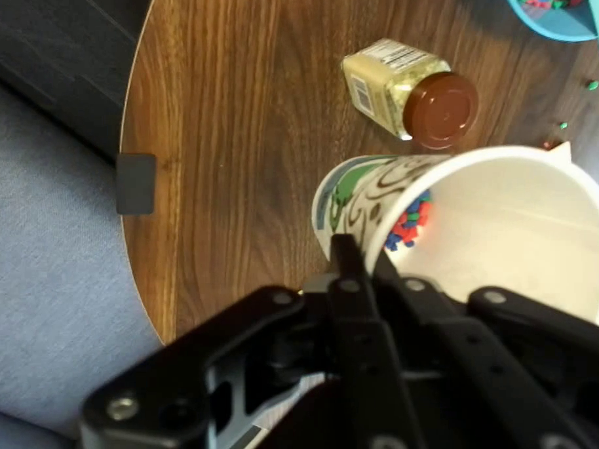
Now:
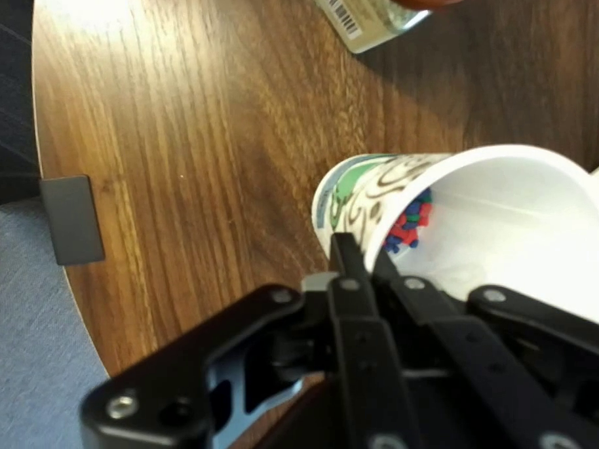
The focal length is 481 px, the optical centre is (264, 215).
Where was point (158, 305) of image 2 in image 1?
[183, 246]
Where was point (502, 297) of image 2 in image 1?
on the gripper
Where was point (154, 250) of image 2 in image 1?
[189, 211]
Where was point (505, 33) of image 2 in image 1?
hidden
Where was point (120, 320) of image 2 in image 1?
[154, 254]
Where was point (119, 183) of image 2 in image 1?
[176, 164]
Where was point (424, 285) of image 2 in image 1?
on the gripper
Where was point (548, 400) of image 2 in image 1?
on the gripper
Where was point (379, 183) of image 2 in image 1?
moved
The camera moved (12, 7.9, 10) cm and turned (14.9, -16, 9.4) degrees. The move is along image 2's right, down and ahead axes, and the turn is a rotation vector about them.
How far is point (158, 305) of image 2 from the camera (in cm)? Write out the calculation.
Same point in image 1: (183, 246)
Lens distortion: small
With the camera's turn undone = (183, 246) rotated by (-14.9, 16, -9.4) degrees = (335, 379)
Disparity in x = 335 - 158 = 177 px
Pixels from centre = 335 - 264 = 71 px
Depth = (focal length · move right - pixels from centre · move ahead) / disparity = (481 · 12 - 71 · 10) / 177 = (5772 - 710) / 177 = 5062 / 177 = 28.6 cm
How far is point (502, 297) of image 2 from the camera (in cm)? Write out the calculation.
Same point in image 1: it moves with the camera, so can't triangulate
Depth by eye ≈ 11.9 cm
